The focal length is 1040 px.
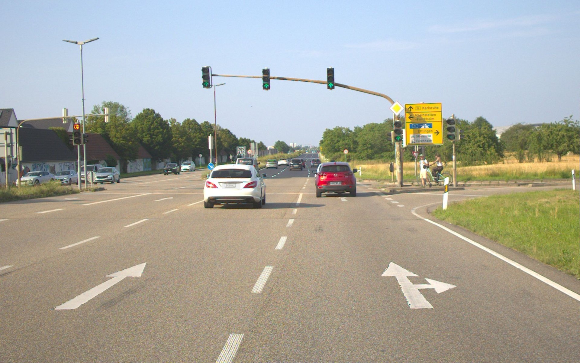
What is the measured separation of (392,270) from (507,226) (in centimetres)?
799

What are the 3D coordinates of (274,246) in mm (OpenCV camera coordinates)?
(-242, 1201, 18191)

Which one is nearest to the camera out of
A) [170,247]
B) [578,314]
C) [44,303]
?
[578,314]

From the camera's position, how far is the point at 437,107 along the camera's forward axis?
5579 cm

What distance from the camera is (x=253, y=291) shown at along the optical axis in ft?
38.7

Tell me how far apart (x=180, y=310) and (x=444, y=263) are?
5542mm

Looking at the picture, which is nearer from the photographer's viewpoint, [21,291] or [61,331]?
[61,331]

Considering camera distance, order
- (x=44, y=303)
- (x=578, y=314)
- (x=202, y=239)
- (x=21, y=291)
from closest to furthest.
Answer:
(x=578, y=314)
(x=44, y=303)
(x=21, y=291)
(x=202, y=239)

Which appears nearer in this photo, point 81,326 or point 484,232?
point 81,326

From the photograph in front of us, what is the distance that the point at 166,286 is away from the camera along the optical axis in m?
12.4

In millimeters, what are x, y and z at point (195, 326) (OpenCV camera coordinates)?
(-840, 1339, 9388)

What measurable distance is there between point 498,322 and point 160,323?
10.3ft

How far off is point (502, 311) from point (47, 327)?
4415 mm

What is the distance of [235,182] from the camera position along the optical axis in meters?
32.2

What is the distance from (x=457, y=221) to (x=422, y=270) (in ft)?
34.2

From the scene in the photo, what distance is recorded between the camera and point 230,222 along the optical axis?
24707mm

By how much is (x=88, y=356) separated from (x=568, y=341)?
3939 millimetres

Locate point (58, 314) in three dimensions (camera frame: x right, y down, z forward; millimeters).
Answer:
(-2279, 1349, 10287)

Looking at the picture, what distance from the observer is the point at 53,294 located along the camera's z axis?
38.5ft

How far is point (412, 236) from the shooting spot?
2033cm

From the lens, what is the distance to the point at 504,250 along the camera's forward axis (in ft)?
55.4

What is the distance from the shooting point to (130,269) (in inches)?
564

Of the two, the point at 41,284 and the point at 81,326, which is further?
the point at 41,284
